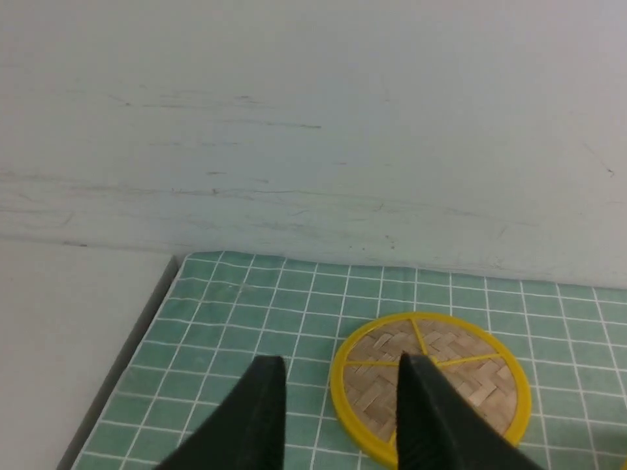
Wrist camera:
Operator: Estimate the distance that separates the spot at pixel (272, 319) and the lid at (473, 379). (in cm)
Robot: approx. 27.4 cm
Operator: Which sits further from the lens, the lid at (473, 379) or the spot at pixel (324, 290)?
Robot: the spot at pixel (324, 290)
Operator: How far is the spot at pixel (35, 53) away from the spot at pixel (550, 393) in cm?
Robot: approx. 73.2 cm
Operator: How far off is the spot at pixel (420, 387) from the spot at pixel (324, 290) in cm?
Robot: approx. 74.5 cm
